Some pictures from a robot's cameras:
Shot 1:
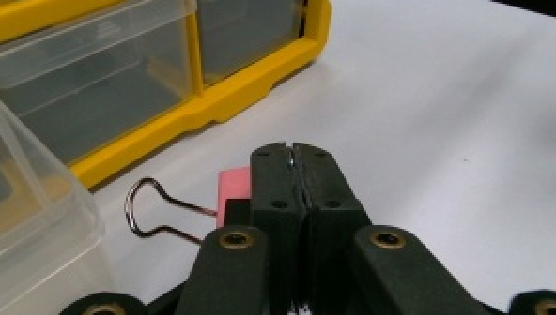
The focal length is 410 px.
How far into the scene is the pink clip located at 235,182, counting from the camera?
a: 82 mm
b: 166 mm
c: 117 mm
c: 117 mm
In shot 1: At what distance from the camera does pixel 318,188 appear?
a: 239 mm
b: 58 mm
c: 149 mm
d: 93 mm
d: 93 mm
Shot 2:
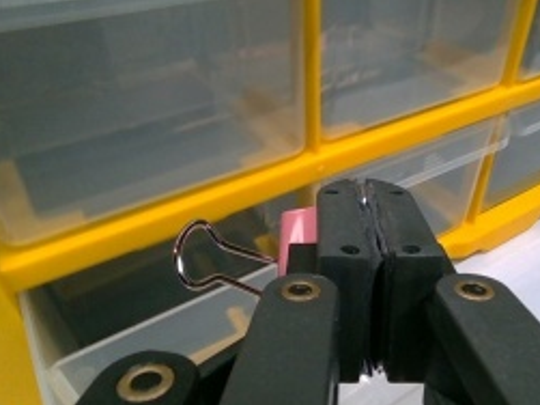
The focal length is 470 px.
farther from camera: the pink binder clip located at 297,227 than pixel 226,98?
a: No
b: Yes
a: No
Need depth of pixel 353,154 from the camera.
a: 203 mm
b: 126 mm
a: 203 mm
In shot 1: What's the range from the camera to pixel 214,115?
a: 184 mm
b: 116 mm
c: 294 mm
c: 294 mm
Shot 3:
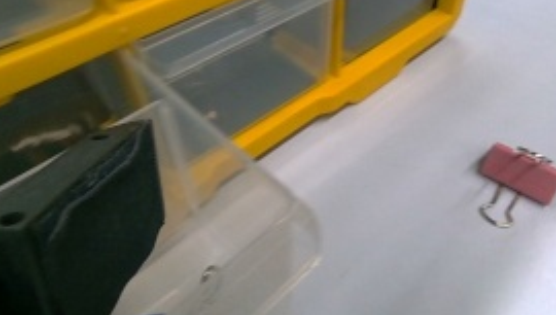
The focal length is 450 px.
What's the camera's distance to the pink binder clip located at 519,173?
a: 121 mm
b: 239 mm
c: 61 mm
b: 239 mm
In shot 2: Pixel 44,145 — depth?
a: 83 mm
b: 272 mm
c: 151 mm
c: 151 mm
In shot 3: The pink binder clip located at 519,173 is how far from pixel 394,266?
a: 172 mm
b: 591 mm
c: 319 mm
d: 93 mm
d: 93 mm
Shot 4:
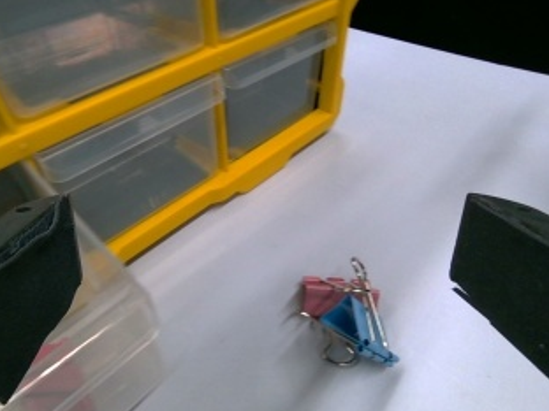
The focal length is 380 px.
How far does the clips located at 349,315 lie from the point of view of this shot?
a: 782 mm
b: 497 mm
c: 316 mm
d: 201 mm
d: 201 mm
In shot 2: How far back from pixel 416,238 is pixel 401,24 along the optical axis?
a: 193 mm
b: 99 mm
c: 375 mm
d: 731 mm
b: 99 mm
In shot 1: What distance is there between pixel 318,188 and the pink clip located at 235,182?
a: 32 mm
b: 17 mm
a: 32 mm
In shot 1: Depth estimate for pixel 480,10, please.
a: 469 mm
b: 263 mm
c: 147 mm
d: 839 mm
a: 469 mm
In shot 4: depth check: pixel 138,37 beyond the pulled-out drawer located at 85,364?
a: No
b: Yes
b: Yes
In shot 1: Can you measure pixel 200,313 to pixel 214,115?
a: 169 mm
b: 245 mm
b: 245 mm
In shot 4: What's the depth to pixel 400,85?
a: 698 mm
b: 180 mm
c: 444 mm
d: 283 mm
c: 444 mm
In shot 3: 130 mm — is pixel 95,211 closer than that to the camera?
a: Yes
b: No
a: Yes
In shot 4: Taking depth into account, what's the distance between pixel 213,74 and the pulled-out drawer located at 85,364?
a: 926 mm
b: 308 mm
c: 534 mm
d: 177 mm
d: 177 mm
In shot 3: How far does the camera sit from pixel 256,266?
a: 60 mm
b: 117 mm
b: 117 mm
